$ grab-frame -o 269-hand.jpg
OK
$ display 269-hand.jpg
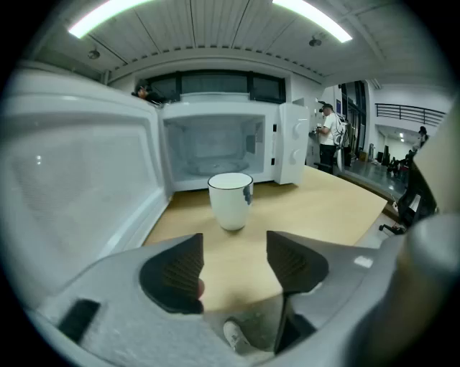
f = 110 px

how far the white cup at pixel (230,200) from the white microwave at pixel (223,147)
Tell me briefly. Close to 43 centimeters.
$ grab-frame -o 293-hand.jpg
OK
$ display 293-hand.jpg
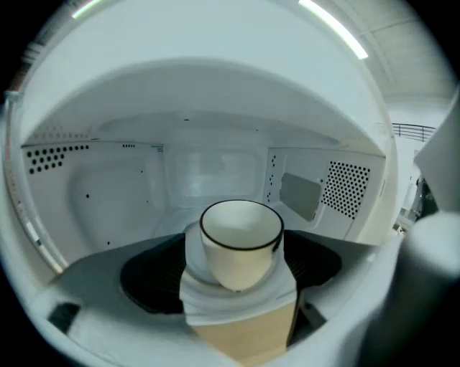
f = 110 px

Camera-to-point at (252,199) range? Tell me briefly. It's roughly 32 centimeters from the lens.
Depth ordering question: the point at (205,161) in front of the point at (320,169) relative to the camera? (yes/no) No
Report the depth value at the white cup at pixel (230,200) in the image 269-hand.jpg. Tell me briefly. Somewhere near 18 centimeters.
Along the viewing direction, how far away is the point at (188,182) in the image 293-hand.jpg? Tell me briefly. 27 centimeters, roughly.
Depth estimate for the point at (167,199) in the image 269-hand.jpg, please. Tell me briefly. 27 centimeters, roughly.
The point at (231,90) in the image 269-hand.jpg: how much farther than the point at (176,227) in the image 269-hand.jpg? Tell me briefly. Estimated 185 centimeters.
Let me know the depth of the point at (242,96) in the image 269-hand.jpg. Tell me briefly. About 212 centimeters.
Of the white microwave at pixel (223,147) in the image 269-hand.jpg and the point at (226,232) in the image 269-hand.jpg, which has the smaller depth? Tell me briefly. That would be the point at (226,232) in the image 269-hand.jpg.
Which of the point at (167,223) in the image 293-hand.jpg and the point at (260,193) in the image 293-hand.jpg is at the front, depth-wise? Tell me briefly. The point at (167,223) in the image 293-hand.jpg.
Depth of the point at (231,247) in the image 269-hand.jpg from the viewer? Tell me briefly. It's about 17 centimeters away.
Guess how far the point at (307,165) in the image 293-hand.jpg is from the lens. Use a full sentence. The camera is 17 centimeters from the point at (307,165) in the image 293-hand.jpg.
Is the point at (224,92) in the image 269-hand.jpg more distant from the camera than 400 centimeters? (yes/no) No
